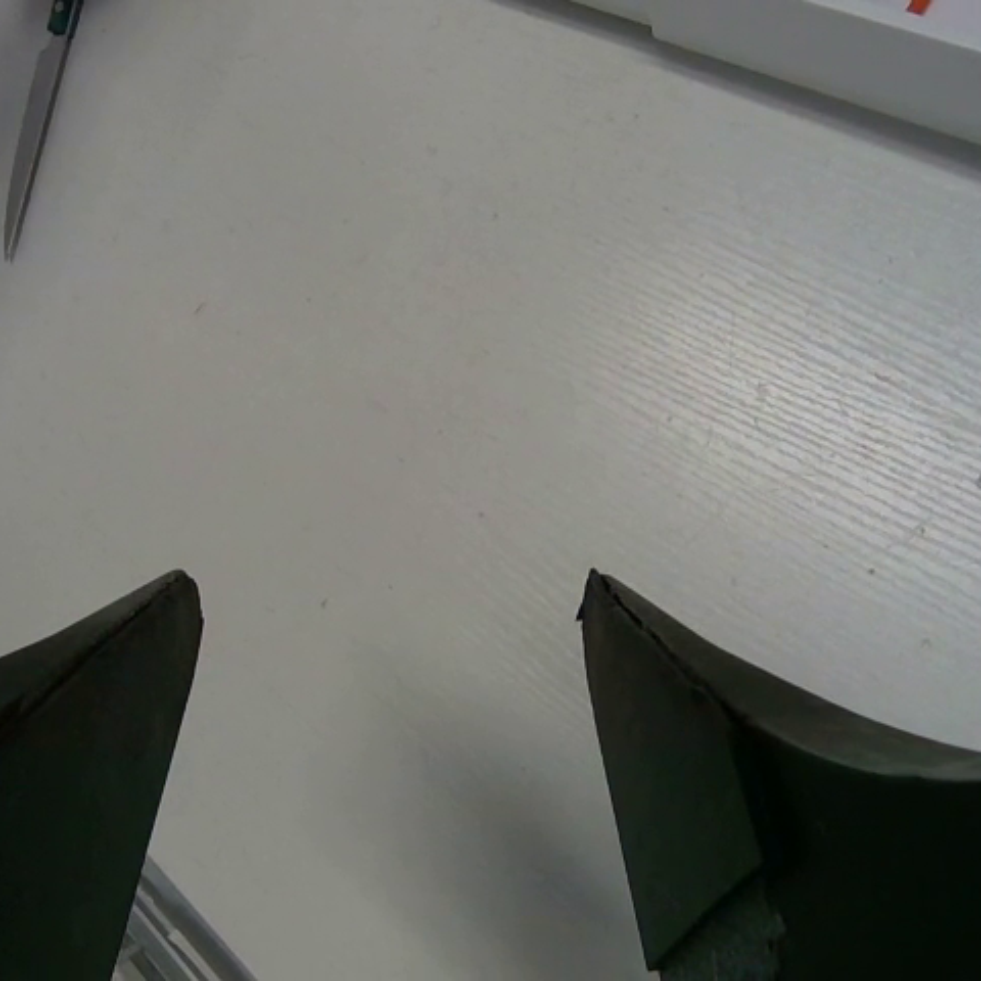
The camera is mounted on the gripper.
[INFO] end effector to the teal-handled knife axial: 31.3 centimeters
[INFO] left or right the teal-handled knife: left
